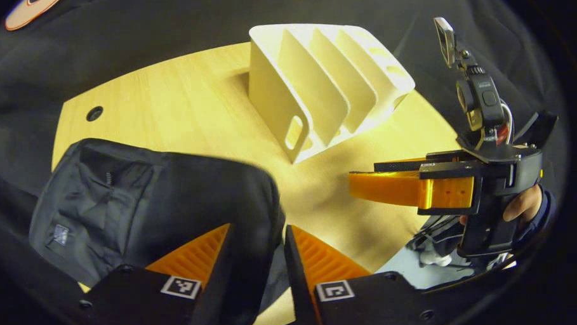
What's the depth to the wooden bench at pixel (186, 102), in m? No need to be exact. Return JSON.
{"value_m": 0.37}
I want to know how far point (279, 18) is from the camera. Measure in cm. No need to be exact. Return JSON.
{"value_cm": 48}
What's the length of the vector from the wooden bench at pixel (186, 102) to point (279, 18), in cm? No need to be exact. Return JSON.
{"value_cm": 43}
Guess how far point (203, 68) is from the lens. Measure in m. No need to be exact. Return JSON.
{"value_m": 0.43}
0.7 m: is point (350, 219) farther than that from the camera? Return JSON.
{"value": false}
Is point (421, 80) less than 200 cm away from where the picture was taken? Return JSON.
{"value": true}
